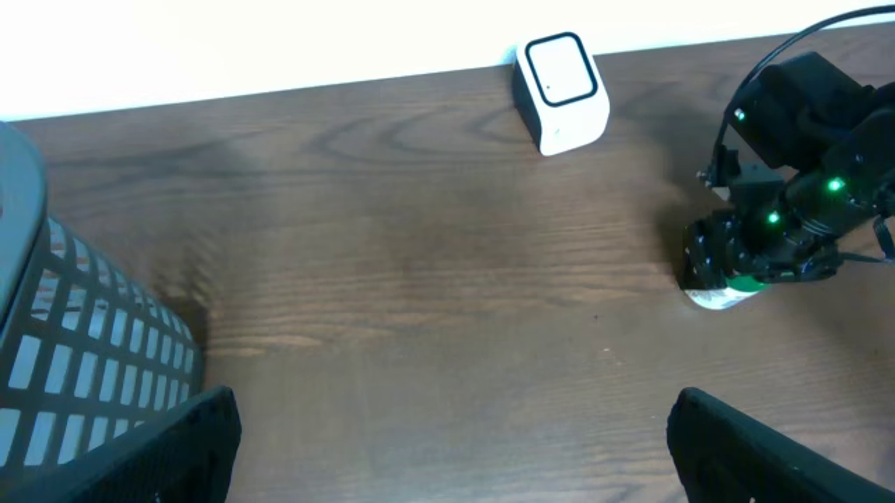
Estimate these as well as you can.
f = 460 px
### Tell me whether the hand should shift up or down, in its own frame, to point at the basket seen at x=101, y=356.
down

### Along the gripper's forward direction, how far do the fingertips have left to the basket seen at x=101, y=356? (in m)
0.158

